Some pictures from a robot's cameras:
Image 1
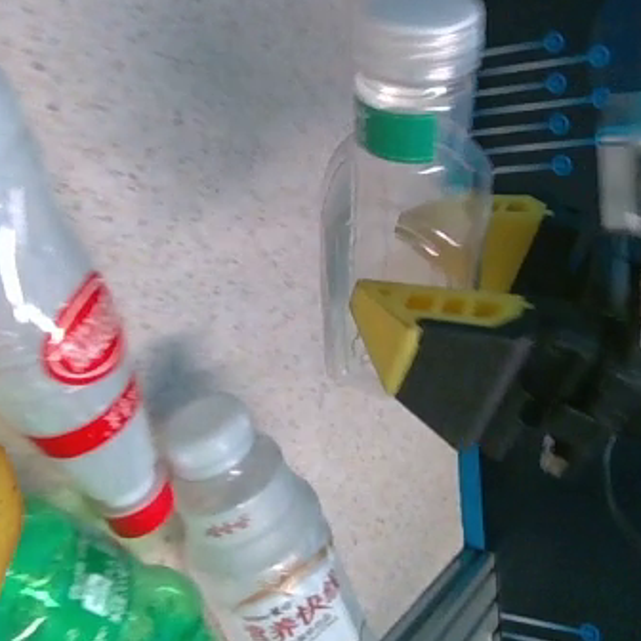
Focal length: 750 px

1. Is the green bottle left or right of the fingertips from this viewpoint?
Left.
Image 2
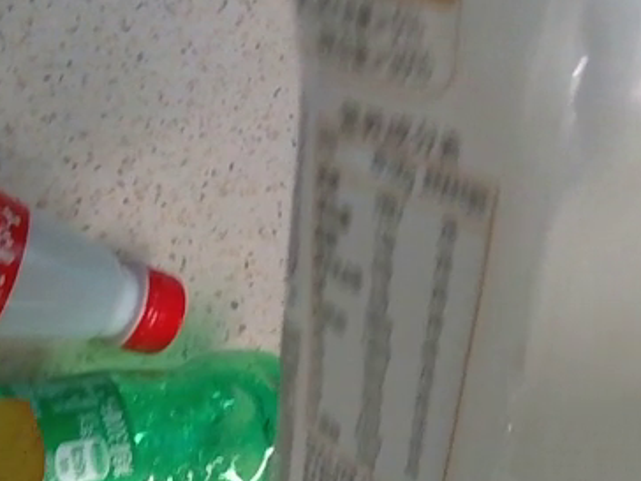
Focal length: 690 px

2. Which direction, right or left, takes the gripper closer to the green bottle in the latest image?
Left.
